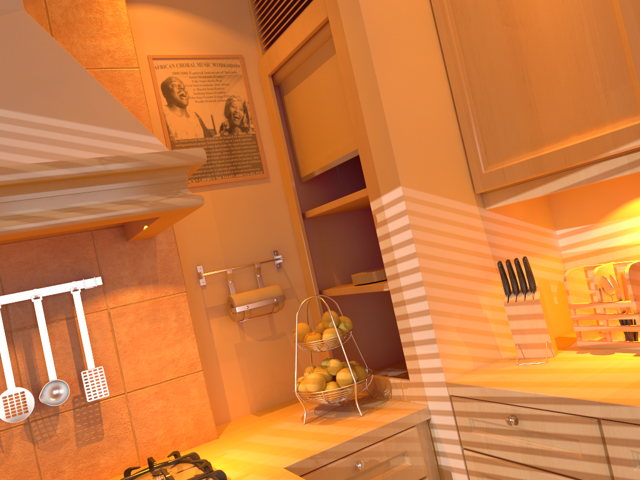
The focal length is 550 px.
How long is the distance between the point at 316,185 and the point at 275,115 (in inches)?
12.7

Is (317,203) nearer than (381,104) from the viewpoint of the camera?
No

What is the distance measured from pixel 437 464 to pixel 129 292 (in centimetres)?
106

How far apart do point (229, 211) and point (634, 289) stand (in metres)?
1.32

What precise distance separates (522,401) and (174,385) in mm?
1020

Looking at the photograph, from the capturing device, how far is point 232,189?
6.77 ft

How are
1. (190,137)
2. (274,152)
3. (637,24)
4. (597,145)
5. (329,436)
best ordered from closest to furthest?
(637,24), (597,145), (329,436), (190,137), (274,152)

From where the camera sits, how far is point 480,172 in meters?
1.65

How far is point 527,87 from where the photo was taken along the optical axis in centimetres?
148

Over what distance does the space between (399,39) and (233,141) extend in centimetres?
76

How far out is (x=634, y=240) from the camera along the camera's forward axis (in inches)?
64.1

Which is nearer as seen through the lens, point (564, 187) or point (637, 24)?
point (637, 24)

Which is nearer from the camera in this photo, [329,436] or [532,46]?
[532,46]

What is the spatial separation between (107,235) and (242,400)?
0.75 metres

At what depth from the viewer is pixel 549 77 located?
1.41 metres

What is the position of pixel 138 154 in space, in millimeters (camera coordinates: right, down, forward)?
(-398, -188, 1216)

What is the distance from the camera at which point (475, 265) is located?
1.65 metres

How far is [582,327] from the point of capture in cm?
156

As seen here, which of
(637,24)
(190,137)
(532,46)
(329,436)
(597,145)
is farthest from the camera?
(190,137)

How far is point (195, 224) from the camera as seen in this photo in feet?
6.49

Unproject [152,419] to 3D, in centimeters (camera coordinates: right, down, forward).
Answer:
(-51, 54, 168)

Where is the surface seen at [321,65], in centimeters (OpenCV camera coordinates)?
(1, -60, 192)

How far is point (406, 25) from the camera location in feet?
5.42
